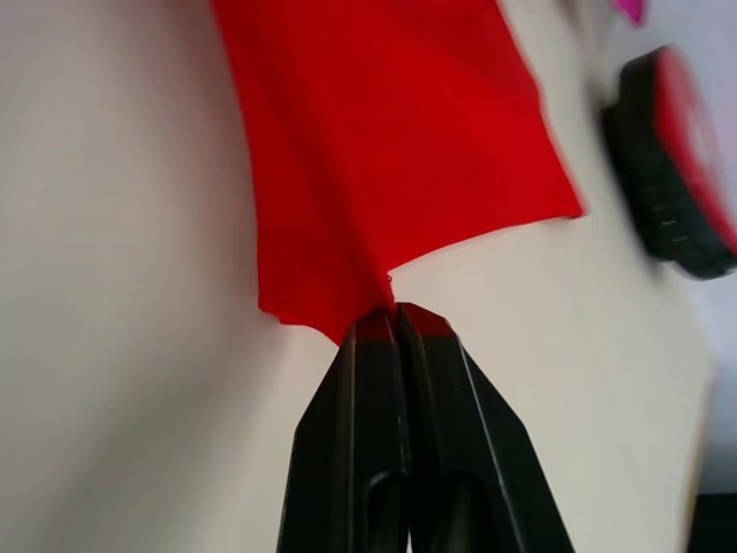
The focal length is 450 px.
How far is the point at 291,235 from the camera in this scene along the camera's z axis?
0.112m

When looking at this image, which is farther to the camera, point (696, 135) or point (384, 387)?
point (696, 135)

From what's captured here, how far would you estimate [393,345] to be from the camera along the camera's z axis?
0.074m

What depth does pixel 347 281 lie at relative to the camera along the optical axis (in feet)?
0.344

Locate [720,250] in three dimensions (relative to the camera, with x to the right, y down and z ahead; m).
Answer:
(0.297, -0.019, 0.378)

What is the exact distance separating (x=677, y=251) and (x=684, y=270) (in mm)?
23

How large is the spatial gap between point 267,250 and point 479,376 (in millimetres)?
64

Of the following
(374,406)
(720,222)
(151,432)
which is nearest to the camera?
(374,406)

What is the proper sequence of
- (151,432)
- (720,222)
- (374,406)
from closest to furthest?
(374,406) → (151,432) → (720,222)

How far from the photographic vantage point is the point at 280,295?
0.111 meters

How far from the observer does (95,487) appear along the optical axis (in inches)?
3.20

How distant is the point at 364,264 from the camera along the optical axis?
0.101m

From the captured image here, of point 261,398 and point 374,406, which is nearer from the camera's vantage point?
point 374,406

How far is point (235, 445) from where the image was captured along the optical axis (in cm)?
10.0

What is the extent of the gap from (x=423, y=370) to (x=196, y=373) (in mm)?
56

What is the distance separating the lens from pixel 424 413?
0.063 metres

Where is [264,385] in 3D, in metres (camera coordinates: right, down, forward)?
(-0.025, 0.027, 0.107)

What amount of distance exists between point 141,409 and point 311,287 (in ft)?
0.146

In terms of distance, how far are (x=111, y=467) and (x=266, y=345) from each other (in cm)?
4.0

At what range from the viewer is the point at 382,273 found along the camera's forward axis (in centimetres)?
9.7

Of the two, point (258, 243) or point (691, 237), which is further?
point (691, 237)

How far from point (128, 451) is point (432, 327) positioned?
0.063 m

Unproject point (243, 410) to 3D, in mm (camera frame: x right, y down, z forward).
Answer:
(-29, 31, 103)
